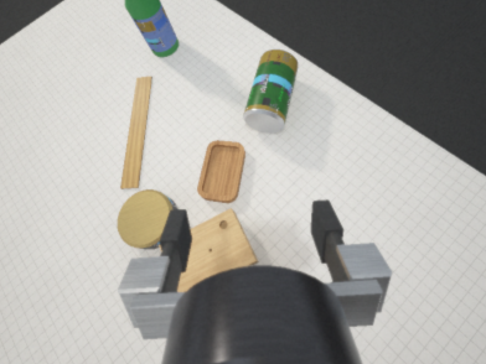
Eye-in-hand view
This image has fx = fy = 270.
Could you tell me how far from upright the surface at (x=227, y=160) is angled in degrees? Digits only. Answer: 90
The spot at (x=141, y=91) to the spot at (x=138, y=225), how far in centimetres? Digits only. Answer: 27
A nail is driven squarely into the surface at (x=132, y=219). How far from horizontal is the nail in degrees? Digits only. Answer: 90
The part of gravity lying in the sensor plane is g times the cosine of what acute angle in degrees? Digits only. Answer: 70
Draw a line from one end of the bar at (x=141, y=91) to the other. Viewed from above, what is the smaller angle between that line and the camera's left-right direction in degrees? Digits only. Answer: 88
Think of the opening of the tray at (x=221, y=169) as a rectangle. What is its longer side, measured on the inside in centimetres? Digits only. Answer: 8
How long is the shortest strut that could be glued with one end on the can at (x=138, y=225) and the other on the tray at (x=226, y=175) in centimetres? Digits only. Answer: 4
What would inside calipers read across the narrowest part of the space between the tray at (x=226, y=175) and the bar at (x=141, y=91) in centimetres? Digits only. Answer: 11
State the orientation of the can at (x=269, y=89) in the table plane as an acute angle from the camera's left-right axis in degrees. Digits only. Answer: 75
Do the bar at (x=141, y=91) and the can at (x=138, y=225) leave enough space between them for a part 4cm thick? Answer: No
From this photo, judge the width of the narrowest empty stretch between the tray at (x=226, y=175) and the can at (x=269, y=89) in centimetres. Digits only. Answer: 3
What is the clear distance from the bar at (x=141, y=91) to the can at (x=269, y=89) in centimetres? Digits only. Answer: 18
